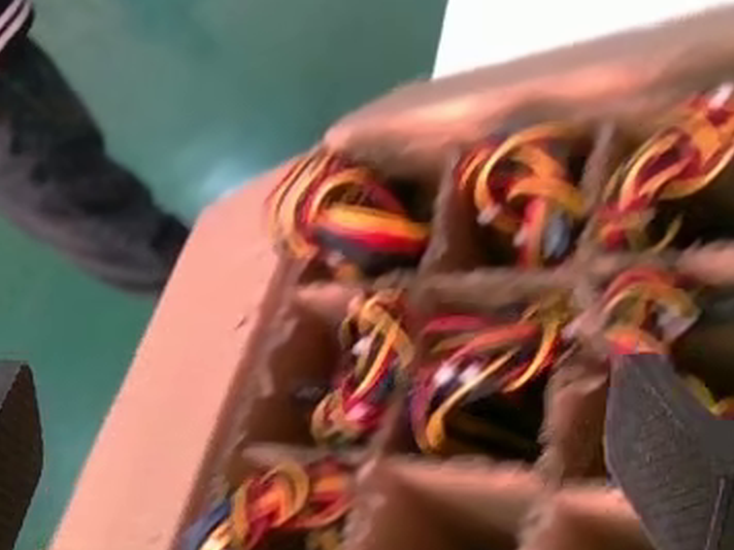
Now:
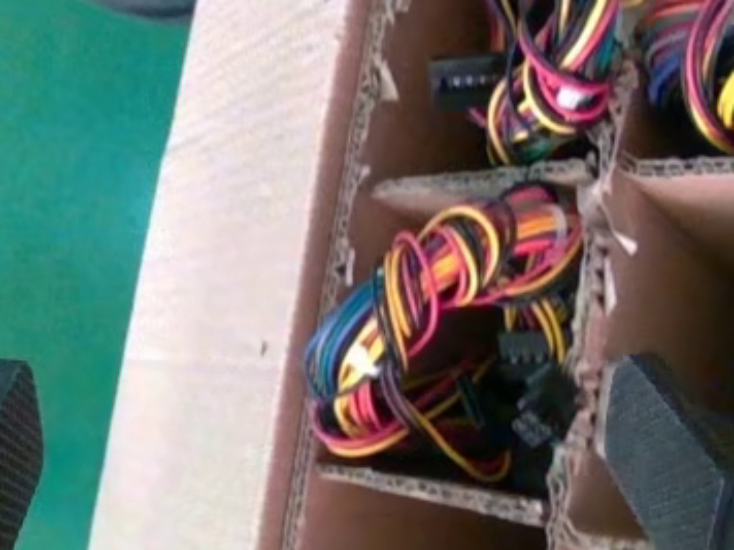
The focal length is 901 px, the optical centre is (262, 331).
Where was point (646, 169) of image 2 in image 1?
[393, 461]
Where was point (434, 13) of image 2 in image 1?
[301, 349]
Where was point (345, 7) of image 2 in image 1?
[248, 334]
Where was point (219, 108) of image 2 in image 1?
[157, 379]
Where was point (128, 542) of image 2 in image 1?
out of view
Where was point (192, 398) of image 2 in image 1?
out of view
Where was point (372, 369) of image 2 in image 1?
out of view
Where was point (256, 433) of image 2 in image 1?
out of view
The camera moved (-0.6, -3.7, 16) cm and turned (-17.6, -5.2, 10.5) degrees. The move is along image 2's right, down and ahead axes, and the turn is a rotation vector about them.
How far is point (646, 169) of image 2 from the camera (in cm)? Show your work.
Same point in image 1: (393, 461)
Lens distortion: small
Without the rotation = (393, 461) rotated by (17.6, 5.2, -10.5) degrees = (476, 149)
Parallax in x = 476 - 646 = -170 px
Pixels from centre = 476 - 262 = 214 px
Depth = (focal length * move right - pixels from centre * move ahead) / parallax = (901 * (-0.6) - 214 * 16) / (-170) = (-540.6 - 3424) / (-170) = -3964.6 / (-170) = 23.3 cm
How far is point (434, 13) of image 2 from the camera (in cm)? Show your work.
Same point in image 1: (301, 349)
Lens distortion: small
Without the rotation = (301, 349) rotated by (17.6, 5.2, -10.5) degrees = (364, 49)
Parallax in x = 364 - 434 = -70 px
Pixels from centre = 364 - 262 = 102 px
Depth = (focal length * move right - pixels from centre * move ahead) / parallax = (901 * (-0.6) - 102 * 16) / (-70) = (-540.6 - 1632) / (-70) = -2172.6 / (-70) = 31.0 cm
